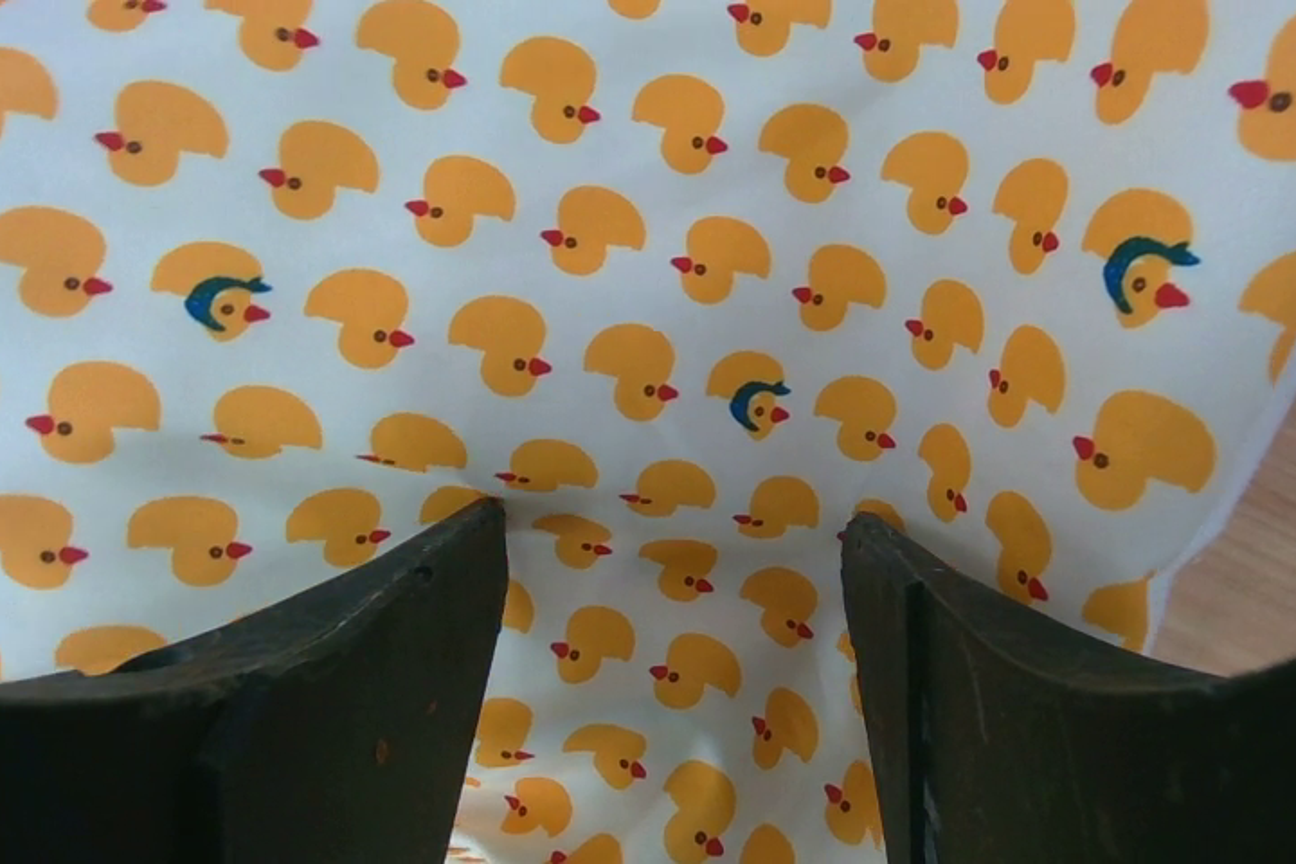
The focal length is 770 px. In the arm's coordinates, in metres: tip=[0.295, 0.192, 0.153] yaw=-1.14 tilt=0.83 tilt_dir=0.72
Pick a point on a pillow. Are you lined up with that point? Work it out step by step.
Pillow: at (702, 274)
Going straight down, the gripper lands at: (679, 516)
Error right in the image ≈ 0.005 m
Error up in the image ≈ 0.047 m
Image right, in the arm's axes = (cos(yaw), sin(yaw)) = (cos(-1.14), sin(-1.14)) = (0.418, -0.909)
Image up, in the arm's axes = (-sin(yaw), cos(yaw)) = (0.909, 0.418)
Move = error right × image right + error up × image up = 0.005 × (0.418, -0.909) + 0.047 × (0.909, 0.418) = (0.045, 0.015) m
New position = tip + move = (0.295, 0.192) + (0.045, 0.015) = (0.340, 0.207) m
Distance to move = √(0.045² + 0.015²) = 0.047 m
Lined up (within 0.02 m)? 0.047 ≥ 0.02, so no
